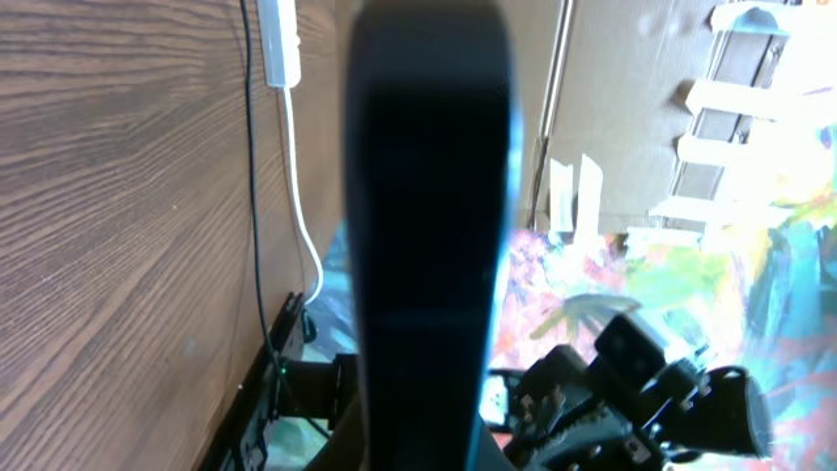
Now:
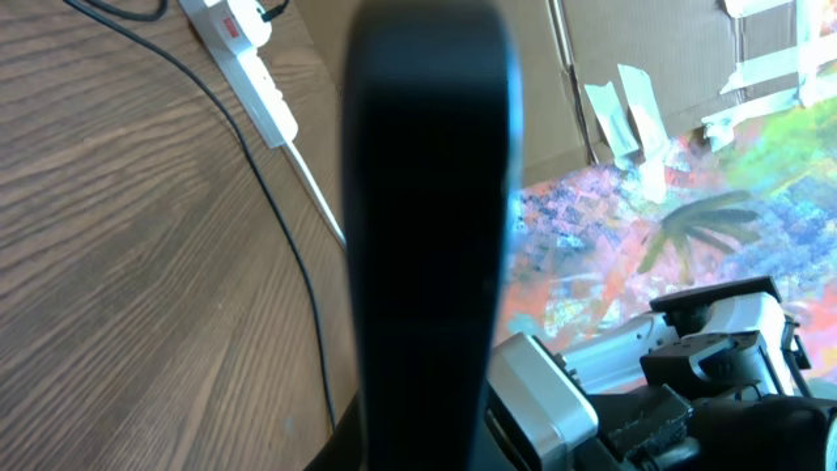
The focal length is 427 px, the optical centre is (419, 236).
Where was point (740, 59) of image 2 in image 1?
[672, 192]
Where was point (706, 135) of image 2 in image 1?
[626, 243]
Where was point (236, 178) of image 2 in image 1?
[230, 97]
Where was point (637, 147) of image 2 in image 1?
[571, 229]
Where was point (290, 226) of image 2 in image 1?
[258, 165]
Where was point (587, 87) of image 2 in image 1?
[553, 161]
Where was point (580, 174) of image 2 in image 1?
[517, 233]
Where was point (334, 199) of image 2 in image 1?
[300, 159]
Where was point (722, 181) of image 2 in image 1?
[623, 285]
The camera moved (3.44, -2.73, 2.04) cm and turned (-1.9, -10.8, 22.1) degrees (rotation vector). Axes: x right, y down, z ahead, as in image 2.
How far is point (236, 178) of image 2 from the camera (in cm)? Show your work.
Match in image 1: (230, 97)
Lens distortion: small
Corrected for the turn = (230, 97) rotated by (1.9, 10.8, -22.1) degrees = (279, 154)
Parallax in x = 279 - 236 = 43 px
Pixels from centre = 279 - 419 = -140 px
Depth = (focal length × move right - pixels from centre × move ahead) / parallax = (427 × 3.44 - (-140) × 2.04) / 43 = (1468.88 - (-285.6)) / 43 = 1754.48 / 43 = 40.8 cm
